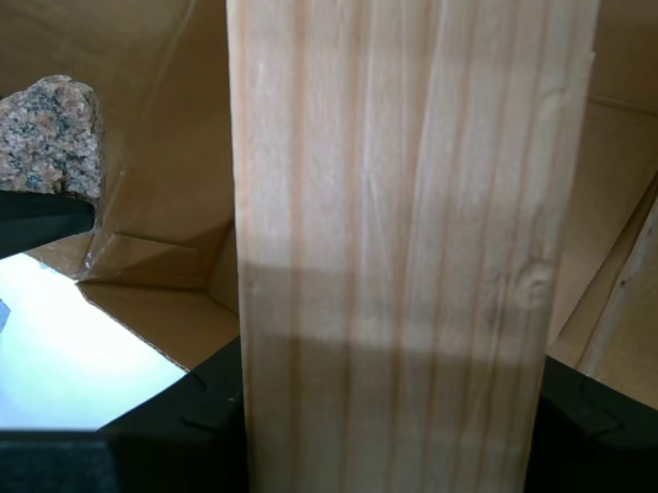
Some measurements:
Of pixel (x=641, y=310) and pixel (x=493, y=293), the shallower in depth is pixel (x=493, y=293).
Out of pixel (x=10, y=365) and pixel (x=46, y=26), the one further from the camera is pixel (x=10, y=365).
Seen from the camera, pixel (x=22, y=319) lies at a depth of 43.8 cm.
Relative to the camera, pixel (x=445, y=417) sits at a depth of 6.7 cm.
